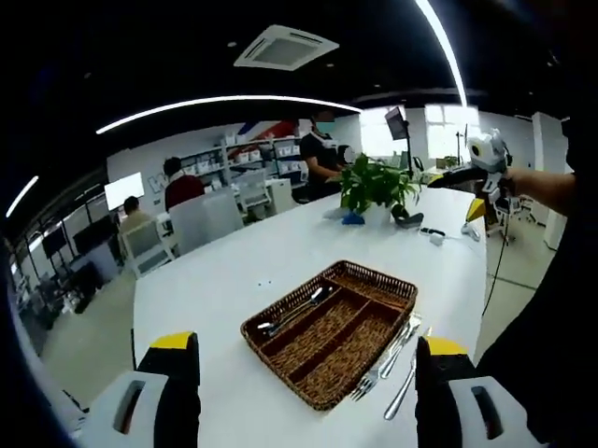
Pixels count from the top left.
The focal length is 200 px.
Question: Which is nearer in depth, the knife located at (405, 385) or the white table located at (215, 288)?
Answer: the knife

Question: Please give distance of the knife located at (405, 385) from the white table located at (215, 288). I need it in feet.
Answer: 2.0 feet

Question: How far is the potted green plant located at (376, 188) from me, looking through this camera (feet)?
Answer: 2.5 feet

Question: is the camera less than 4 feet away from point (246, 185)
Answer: no

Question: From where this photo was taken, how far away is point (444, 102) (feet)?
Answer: 10.3 feet

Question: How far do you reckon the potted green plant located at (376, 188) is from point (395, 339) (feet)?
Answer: 1.9 feet

